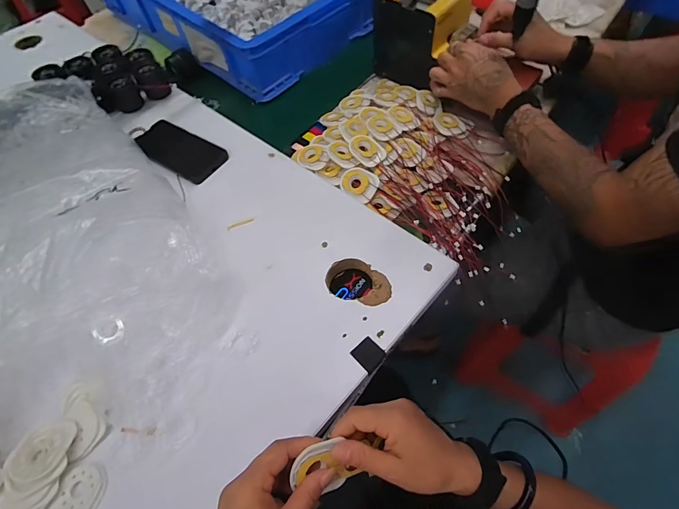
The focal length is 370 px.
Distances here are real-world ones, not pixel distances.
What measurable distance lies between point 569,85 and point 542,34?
3.91 inches

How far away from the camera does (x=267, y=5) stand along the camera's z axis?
922 mm

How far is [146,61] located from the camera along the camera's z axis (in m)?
0.745

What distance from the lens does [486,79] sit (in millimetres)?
569

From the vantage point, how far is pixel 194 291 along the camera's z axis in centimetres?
46.9

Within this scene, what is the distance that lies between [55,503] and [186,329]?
199 millimetres

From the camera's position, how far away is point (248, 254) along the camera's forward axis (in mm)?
512

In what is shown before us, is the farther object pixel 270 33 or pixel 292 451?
pixel 270 33

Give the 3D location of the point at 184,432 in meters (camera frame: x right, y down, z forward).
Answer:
(-0.167, 0.194, 0.404)

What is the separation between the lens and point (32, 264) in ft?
1.434

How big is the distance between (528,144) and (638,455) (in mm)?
950

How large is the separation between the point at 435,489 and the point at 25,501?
0.393m

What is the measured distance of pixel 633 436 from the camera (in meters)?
0.914

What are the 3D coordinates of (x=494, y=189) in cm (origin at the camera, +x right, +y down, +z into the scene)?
(24.7, -10.3, 57.4)

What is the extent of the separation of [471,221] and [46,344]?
1.817ft

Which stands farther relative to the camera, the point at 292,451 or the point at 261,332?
the point at 261,332

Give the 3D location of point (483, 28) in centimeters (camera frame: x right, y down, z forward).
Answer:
(25.5, -39.5, 65.5)

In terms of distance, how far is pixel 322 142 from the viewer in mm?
626

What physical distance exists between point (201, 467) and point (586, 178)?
562 mm

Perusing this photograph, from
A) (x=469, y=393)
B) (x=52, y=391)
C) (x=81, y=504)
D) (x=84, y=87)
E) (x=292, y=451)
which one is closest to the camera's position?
(x=292, y=451)

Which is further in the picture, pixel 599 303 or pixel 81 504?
pixel 599 303

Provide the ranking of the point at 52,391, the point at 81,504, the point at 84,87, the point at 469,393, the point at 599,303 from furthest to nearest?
the point at 469,393 → the point at 84,87 → the point at 599,303 → the point at 52,391 → the point at 81,504

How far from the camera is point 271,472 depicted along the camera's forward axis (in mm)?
289
